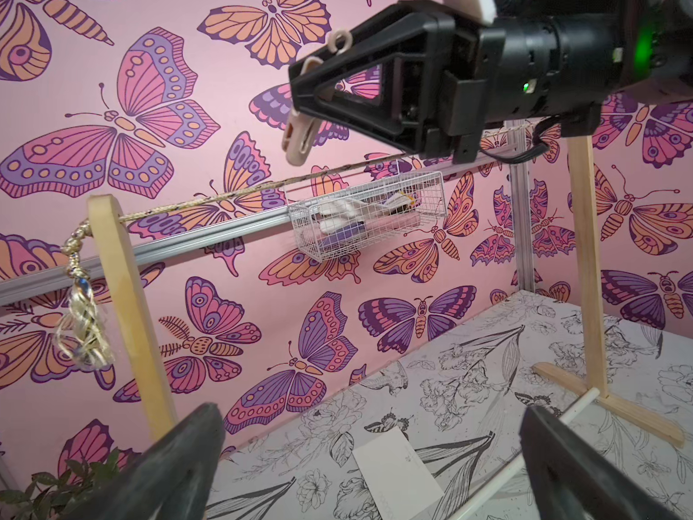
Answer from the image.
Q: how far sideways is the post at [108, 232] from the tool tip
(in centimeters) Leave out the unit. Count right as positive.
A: -15.9
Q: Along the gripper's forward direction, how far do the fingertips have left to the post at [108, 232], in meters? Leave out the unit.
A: 0.106
